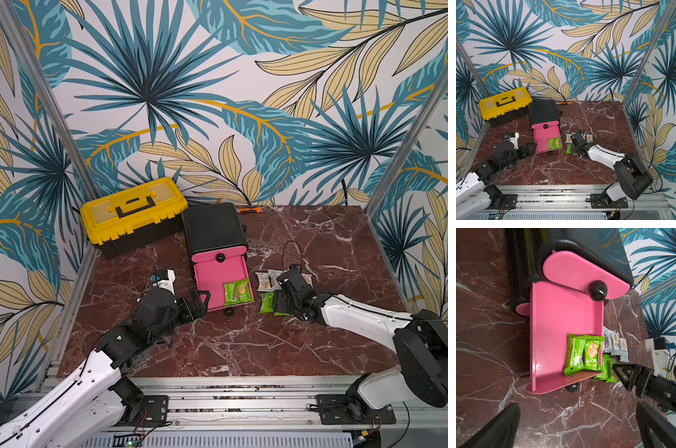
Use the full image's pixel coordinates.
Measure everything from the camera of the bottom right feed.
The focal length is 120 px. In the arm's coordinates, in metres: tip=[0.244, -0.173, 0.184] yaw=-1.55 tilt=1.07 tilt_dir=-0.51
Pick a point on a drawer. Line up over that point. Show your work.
Drawer: pixel (554, 323)
Where the gripper would land: (511, 399)
Gap right in the image: about 0.039 m
Gap up in the image: about 0.126 m
Image right, in the arm's axes = (cos(yaw), sin(yaw)) = (cos(-1.55), sin(-1.55)) = (0.021, -1.000)
Image up, in the arm's axes = (-sin(yaw), cos(yaw)) = (1.000, 0.021)
Move = gap right * image right + gap up * image up = 0.039 * (0.021, -1.000) + 0.126 * (1.000, 0.021) = (0.127, -0.036) m
Goal = tip + move = (0.244, -0.173) + (0.127, -0.036) = (0.371, -0.209) m
Distance to move = sqrt(0.127^2 + (-0.036)^2) = 0.132 m
Lined up already (within 0.02 m)? 0.132 >= 0.02, so no
